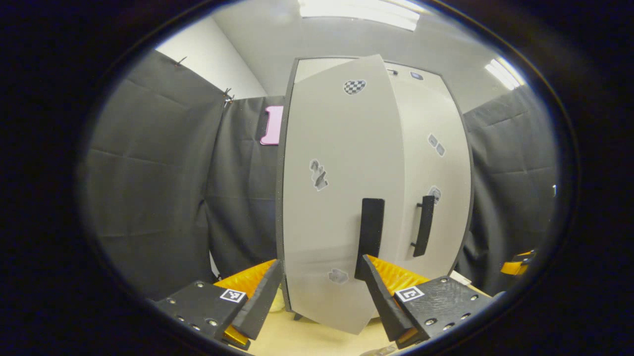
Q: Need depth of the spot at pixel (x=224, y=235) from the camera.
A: 0.810 m
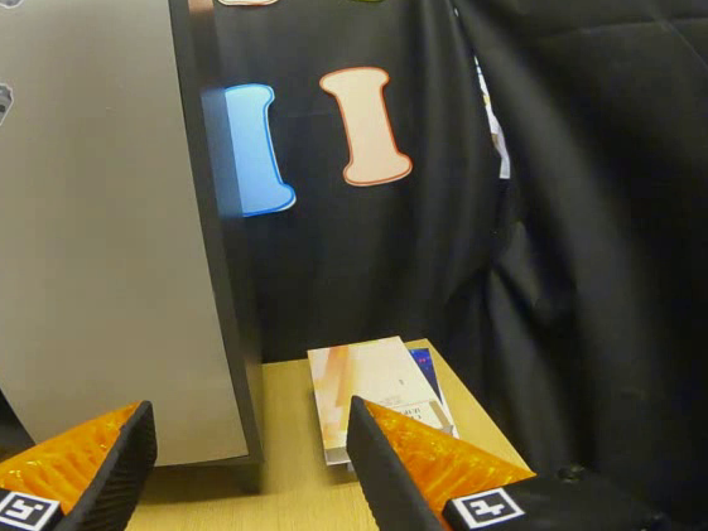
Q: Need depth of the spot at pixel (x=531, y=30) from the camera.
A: 0.638 m
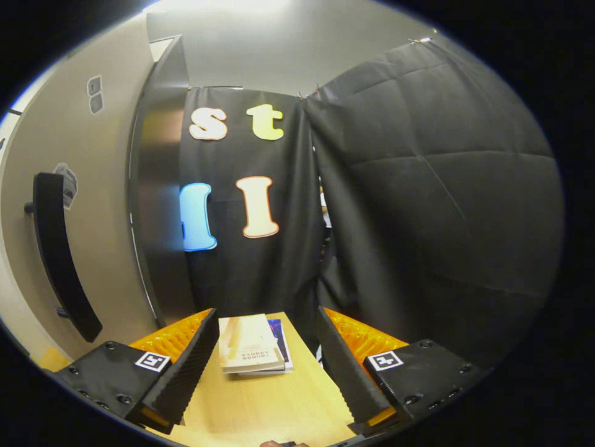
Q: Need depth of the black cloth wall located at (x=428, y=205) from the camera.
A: 0.461 m
